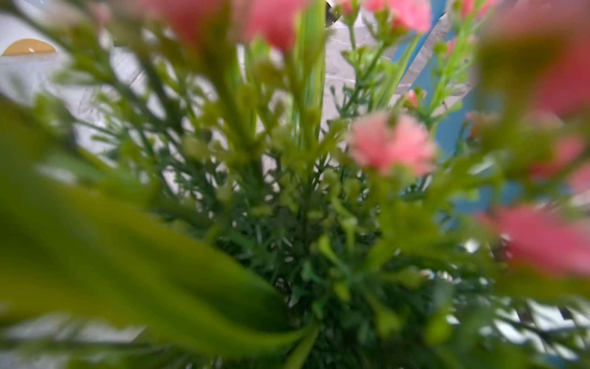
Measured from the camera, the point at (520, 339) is 0.042 meters away.
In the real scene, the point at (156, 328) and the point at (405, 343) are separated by 0.074 meters, point to point.
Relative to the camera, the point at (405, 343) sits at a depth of 0.069 meters.
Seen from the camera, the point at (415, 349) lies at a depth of 0.066 meters.
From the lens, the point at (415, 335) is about 0.066 meters away.
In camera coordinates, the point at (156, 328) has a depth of 0.047 meters.
